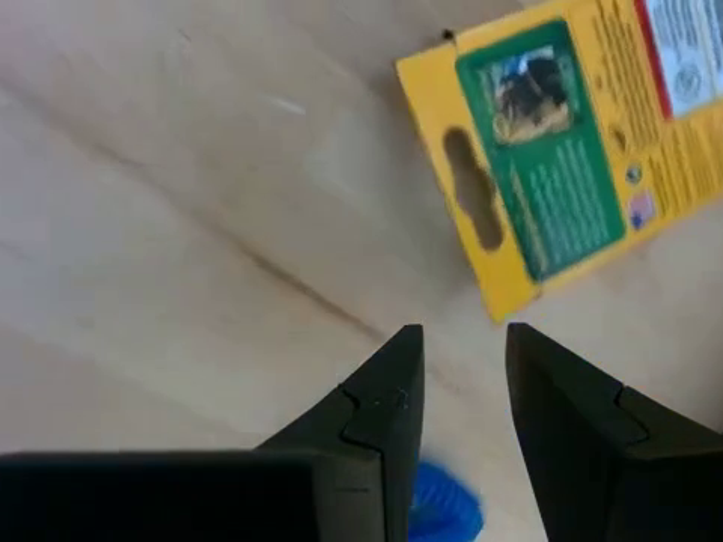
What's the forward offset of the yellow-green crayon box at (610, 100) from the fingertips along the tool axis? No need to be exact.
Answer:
0.05 m
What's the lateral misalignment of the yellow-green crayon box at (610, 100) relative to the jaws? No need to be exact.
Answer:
right 0.04 m
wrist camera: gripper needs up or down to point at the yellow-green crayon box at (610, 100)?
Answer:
up
